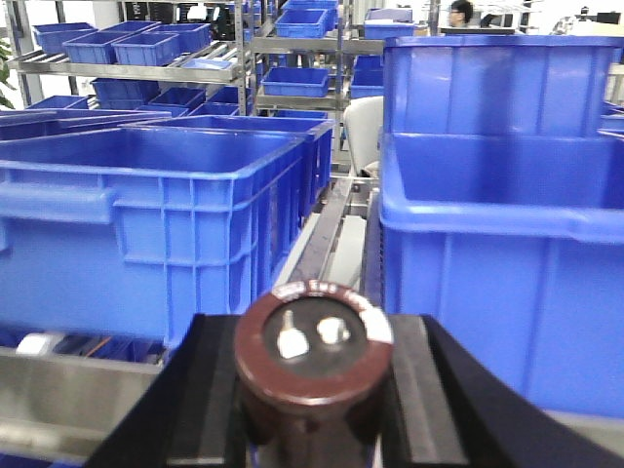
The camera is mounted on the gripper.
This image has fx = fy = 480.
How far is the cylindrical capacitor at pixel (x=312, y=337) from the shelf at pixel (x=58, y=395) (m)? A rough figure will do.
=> About 0.39 metres.
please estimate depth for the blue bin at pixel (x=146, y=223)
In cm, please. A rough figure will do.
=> About 41 centimetres.
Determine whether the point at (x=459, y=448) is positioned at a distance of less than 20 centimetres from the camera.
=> Yep.
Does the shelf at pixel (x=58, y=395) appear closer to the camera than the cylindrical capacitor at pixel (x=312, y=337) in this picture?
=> Nope.
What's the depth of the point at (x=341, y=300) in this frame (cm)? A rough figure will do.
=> About 10 centimetres.
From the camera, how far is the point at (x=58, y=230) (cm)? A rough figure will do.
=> About 42 centimetres.
